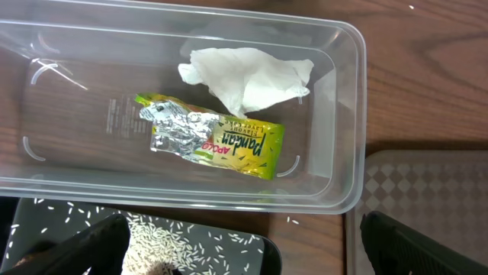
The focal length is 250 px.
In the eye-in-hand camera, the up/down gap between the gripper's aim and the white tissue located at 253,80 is 0.024 m up.
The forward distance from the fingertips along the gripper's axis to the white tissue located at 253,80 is 0.137 m.
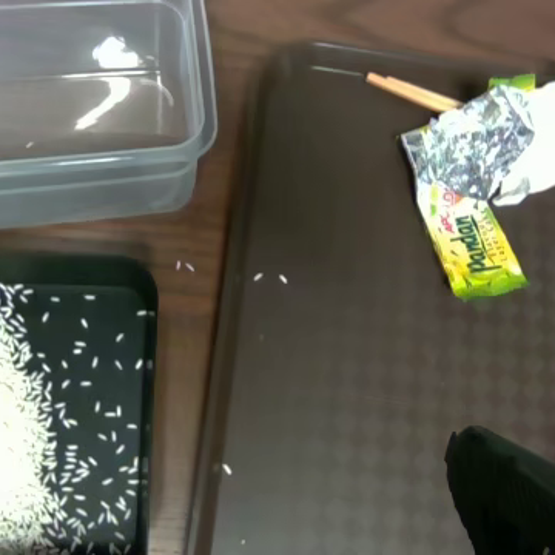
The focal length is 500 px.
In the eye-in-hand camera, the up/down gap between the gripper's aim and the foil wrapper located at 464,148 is 0.004 m up.
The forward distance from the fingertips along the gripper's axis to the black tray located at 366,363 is 0.198 m.
